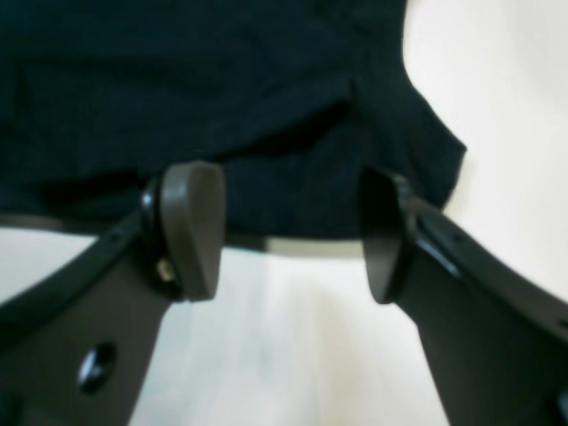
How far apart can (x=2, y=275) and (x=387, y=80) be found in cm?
22.6

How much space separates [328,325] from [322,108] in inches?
4.45

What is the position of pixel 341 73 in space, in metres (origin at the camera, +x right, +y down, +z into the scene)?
(0.033, -0.080, 0.187)

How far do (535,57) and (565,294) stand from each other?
5.54 inches

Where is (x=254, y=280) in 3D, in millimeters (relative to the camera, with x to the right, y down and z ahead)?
(-15, 34, 163)

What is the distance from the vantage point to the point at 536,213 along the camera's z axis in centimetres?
17.2

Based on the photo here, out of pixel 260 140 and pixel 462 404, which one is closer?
pixel 462 404

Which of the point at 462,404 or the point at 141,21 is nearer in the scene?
the point at 462,404

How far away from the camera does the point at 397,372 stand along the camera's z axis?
0.155 metres

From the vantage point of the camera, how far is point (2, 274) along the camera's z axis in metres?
0.158

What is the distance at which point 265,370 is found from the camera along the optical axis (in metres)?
0.154

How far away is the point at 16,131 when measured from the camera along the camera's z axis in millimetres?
176

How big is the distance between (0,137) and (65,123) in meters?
0.033

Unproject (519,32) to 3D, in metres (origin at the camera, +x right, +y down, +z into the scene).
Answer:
(0.147, -0.112, 0.197)

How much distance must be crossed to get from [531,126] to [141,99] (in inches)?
8.79

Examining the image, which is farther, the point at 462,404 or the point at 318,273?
the point at 318,273

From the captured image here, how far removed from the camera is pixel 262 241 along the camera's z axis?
167mm

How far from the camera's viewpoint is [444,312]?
72 mm

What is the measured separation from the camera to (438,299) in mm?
74

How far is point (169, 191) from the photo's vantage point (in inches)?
3.20

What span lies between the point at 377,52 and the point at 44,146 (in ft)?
0.636
